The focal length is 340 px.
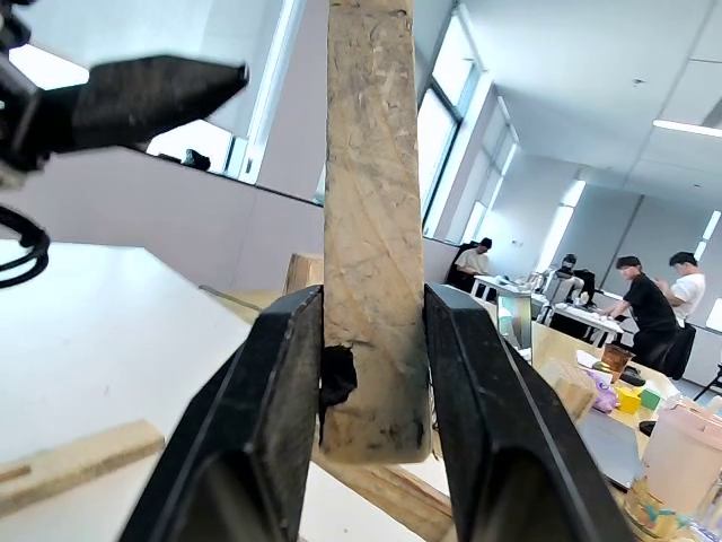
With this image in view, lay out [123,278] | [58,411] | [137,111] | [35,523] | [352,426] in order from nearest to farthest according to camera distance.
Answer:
1. [352,426]
2. [137,111]
3. [35,523]
4. [58,411]
5. [123,278]

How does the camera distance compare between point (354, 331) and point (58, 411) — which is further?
point (58, 411)

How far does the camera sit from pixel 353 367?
0.088 metres

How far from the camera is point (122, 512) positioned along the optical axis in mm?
271

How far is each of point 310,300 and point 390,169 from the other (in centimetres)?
4.8

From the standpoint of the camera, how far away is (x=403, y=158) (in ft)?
0.341

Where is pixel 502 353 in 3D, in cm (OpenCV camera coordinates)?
(2.5, 1.3, 6.3)

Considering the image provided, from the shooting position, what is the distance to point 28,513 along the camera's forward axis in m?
0.244

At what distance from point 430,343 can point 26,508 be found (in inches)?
13.72

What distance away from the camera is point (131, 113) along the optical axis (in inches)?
5.23

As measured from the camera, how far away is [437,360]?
0.250 feet

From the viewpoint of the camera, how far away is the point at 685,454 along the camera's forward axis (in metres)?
0.414

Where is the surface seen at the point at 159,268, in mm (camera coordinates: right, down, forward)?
(-505, -37, 833)

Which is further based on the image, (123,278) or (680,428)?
(123,278)

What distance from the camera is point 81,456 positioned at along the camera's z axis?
304mm

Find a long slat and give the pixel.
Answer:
[372, 159]

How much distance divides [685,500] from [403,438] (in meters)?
0.553
